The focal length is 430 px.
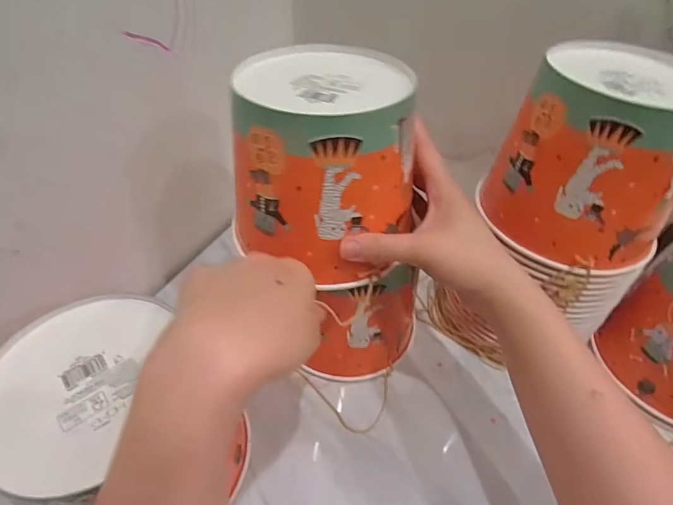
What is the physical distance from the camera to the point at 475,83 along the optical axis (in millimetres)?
843

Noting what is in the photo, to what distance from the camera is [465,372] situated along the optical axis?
1.475 feet

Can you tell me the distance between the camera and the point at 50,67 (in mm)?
320

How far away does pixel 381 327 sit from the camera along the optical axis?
1.311 feet

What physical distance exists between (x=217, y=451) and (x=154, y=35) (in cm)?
35.7

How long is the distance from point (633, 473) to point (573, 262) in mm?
162

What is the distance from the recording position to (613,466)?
24.6 cm

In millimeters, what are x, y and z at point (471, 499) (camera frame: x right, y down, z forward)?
(113, 206, 362)

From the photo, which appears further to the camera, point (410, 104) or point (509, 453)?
point (509, 453)

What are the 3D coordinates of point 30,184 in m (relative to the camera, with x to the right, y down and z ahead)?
(-0.235, -0.052, 0.333)

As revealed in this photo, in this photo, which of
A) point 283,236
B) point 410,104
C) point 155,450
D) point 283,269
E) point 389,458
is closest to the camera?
point 155,450

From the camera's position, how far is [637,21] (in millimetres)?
407

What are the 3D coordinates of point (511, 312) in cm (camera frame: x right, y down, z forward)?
(11.7, 4.0, 28.9)

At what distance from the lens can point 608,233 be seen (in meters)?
0.34

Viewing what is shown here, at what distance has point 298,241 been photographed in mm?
313

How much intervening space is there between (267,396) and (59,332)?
19.3cm

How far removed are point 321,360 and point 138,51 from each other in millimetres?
322

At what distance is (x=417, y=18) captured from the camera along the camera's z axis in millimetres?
851

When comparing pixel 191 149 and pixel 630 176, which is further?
pixel 191 149

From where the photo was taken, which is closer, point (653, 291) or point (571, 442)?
point (571, 442)

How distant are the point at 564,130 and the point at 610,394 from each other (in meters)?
0.18

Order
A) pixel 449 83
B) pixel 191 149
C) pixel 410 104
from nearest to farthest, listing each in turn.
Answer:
1. pixel 410 104
2. pixel 191 149
3. pixel 449 83

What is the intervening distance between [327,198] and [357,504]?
0.25 meters
